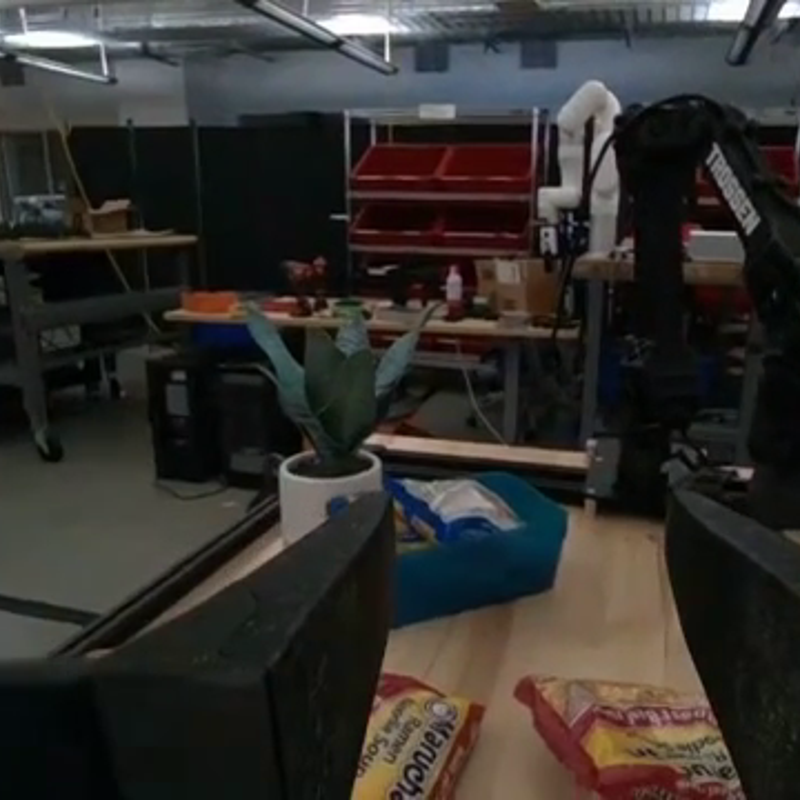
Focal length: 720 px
How much approach distance remains between the fingertips and the red Maruchan packet at pixel (630, 734) (meters)? Just the number. 0.202
Give me the side offset to the red Maruchan packet at pixel (630, 734), measured from the fingertips. Use meters. Just the number. Count right as positive. +0.070
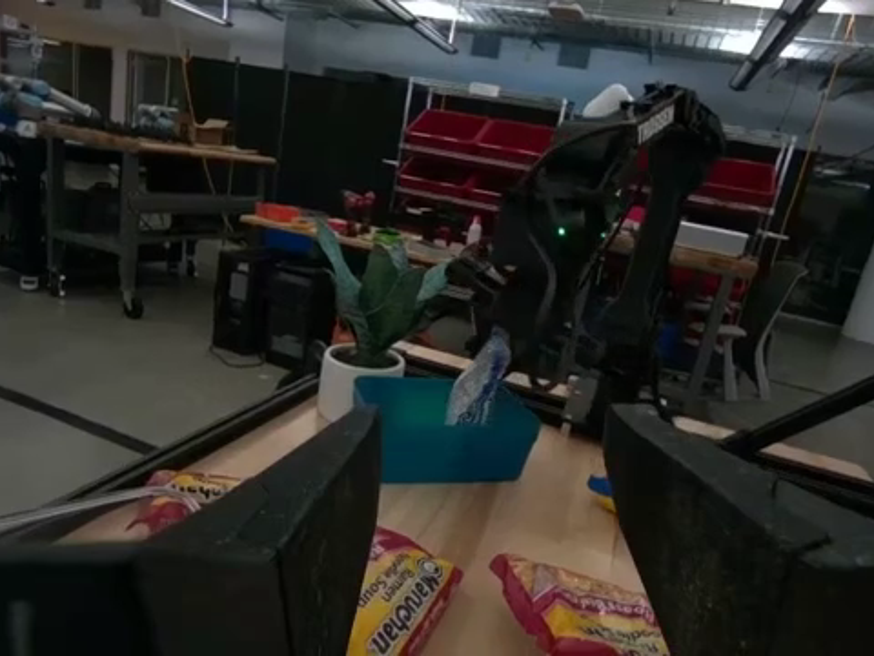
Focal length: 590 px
How much approach distance remains between the fingertips and the red Maruchan packet at pixel (587, 618) (meters)? Just the number. 0.197
Give me the side offset to the red Maruchan packet at pixel (587, 618), measured from the fingertips. Use meters. Just the number. Positive means right. +0.079
